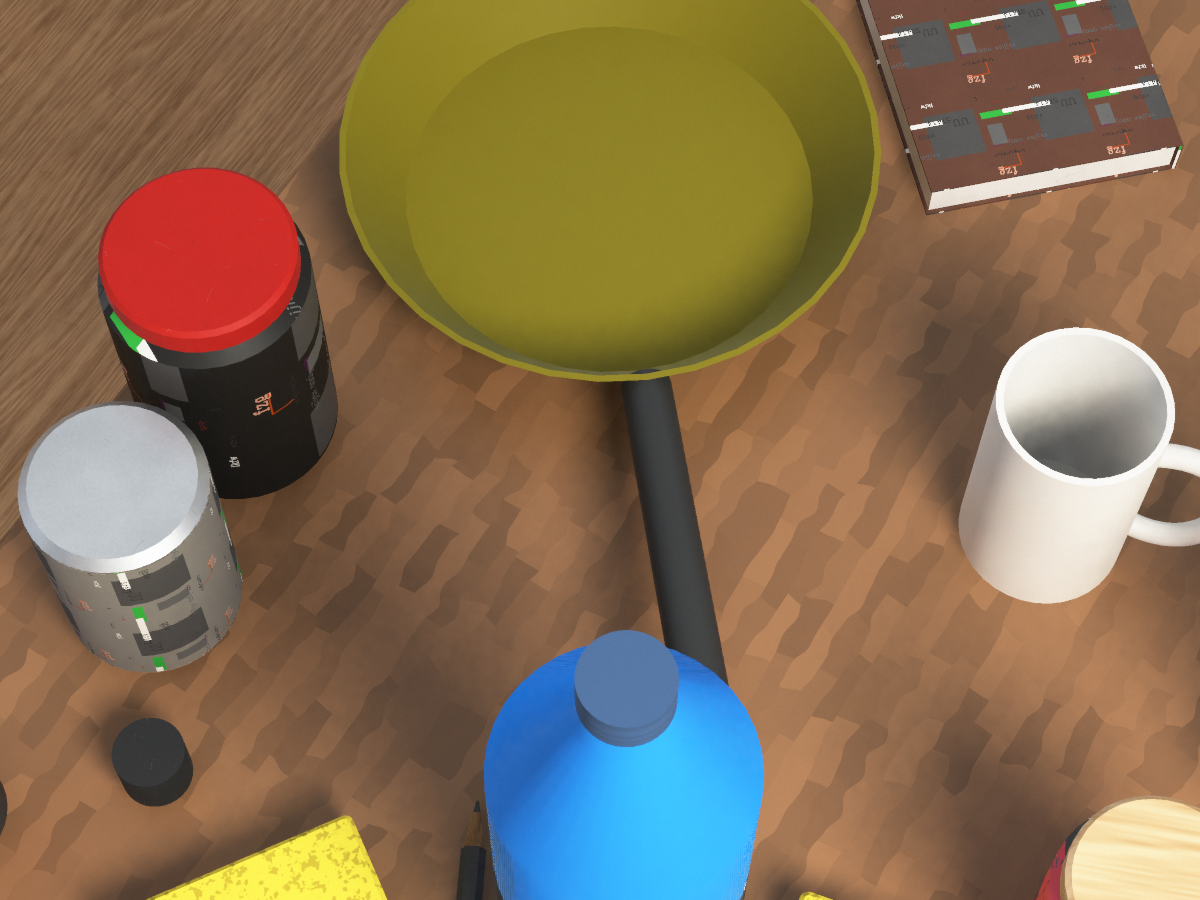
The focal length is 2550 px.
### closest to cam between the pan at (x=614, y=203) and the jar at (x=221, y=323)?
jar

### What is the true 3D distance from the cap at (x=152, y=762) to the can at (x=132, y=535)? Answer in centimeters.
10.5

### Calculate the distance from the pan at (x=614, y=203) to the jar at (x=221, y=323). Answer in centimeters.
25.0

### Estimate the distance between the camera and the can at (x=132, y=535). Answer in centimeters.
97.0

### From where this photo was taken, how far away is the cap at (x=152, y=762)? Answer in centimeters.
101.9

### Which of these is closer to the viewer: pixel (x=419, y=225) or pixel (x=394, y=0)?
pixel (x=419, y=225)

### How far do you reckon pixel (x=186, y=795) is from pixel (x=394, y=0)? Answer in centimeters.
123.9

